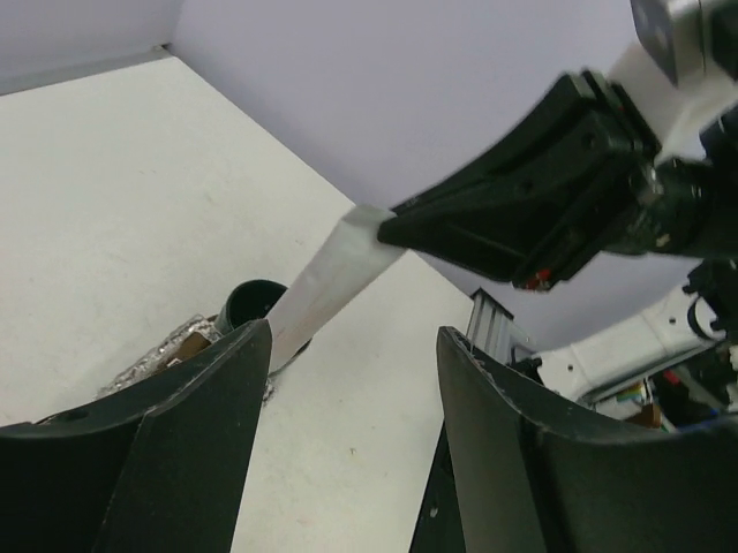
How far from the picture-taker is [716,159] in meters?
0.223

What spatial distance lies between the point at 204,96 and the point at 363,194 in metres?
0.323

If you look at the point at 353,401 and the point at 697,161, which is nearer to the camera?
the point at 697,161

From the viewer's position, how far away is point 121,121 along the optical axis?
626mm

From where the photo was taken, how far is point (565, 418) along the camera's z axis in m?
0.073

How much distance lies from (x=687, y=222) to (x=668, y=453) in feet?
0.793

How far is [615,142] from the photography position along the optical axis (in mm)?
183

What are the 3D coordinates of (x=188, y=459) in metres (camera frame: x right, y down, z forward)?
(-0.034, 0.034, 0.086)

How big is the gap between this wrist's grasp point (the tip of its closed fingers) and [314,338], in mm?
453

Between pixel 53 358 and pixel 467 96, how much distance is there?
0.641 meters

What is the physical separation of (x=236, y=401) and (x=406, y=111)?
0.712 metres

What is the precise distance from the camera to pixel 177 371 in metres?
0.099

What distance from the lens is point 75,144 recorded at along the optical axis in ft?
1.839

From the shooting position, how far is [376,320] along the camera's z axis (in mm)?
681

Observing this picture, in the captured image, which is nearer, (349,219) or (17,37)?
(349,219)

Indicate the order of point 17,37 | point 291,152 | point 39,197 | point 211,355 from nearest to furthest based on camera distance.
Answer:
1. point 211,355
2. point 39,197
3. point 17,37
4. point 291,152

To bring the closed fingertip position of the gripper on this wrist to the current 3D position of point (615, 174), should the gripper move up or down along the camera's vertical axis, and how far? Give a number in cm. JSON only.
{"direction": "up", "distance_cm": 6.3}

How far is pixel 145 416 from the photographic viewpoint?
0.073 metres

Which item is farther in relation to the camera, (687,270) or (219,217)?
(687,270)

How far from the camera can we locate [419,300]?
2.537ft

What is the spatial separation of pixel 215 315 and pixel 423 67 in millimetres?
489

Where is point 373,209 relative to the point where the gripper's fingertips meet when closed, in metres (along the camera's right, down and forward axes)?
(0.008, -0.056, 0.093)

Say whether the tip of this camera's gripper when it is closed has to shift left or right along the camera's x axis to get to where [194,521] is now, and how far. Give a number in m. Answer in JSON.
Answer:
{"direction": "left", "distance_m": 0.029}

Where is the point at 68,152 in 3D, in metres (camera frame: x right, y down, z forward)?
(-0.364, -0.158, 0.548)

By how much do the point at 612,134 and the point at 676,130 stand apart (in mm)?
25

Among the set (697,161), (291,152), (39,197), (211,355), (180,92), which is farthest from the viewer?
(291,152)

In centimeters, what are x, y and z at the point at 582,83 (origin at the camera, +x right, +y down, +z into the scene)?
(10.0, -9.1, 20.7)
